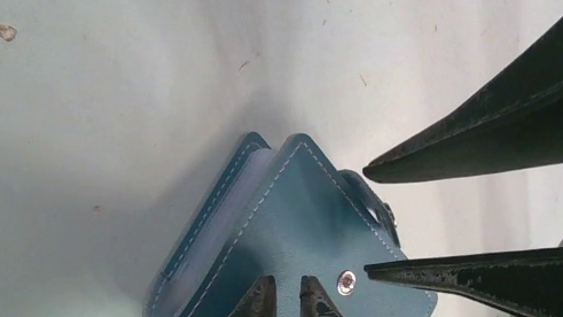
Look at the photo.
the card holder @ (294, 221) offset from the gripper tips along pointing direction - 1.9 centimeters.
